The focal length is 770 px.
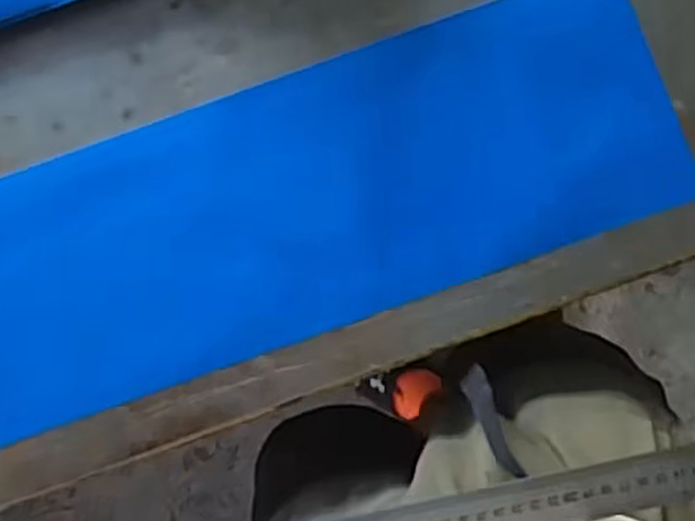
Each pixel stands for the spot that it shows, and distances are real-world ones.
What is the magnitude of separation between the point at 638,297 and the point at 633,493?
3.108 ft

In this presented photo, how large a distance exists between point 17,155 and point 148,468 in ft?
3.017

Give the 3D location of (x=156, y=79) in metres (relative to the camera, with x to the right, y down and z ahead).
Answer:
(-0.151, -0.145, 0.604)

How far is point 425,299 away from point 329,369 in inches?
3.65

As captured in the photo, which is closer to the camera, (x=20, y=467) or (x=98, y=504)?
(x=20, y=467)

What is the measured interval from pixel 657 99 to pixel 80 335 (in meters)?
0.524

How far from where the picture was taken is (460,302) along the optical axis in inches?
23.58

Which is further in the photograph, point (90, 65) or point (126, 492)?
point (126, 492)

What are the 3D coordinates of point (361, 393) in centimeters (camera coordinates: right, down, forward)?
(2.6, 21.6, 133.9)

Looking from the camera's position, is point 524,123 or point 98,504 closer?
point 524,123

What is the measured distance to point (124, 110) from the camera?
0.615 m

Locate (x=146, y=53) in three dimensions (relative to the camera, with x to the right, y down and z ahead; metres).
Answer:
(-0.159, -0.166, 0.603)

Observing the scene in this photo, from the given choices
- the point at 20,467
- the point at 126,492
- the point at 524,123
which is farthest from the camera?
the point at 126,492

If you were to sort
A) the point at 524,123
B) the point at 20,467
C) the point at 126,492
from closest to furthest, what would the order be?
the point at 524,123 < the point at 20,467 < the point at 126,492

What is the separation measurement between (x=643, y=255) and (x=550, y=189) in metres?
0.088

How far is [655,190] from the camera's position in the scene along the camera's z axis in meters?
0.577

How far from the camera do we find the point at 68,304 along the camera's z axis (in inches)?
26.95

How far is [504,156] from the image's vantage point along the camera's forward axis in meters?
0.593

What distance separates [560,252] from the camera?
0.591 metres

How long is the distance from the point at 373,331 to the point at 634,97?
0.899 ft

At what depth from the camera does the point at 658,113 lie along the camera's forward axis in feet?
1.864

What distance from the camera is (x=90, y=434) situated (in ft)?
2.112

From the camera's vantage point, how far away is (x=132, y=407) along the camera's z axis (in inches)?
25.24
